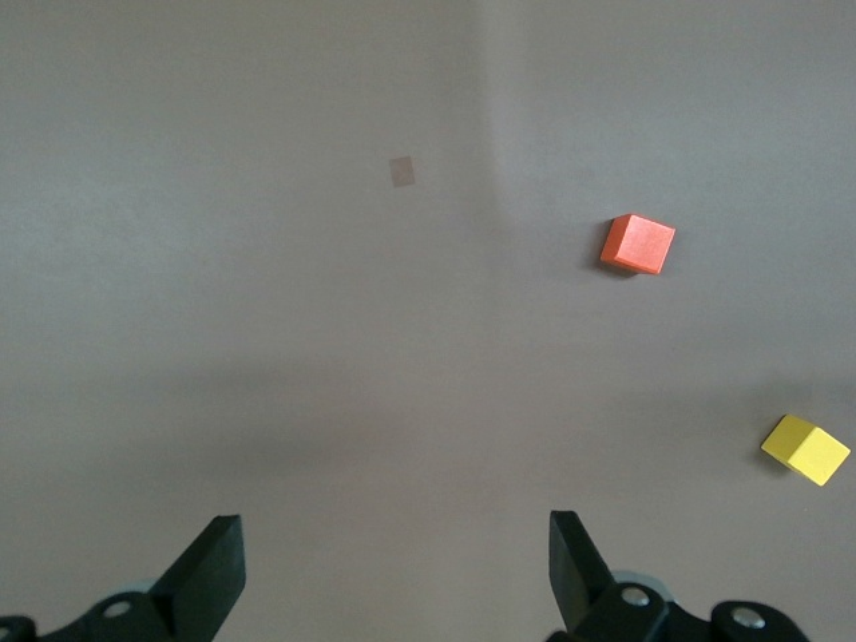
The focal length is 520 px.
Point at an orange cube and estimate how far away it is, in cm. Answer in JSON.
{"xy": [639, 244], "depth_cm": 51.7}
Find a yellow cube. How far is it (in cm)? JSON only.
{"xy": [805, 447], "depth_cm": 55.0}
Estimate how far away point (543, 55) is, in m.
0.54
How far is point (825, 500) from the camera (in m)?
0.60
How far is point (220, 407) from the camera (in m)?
0.58
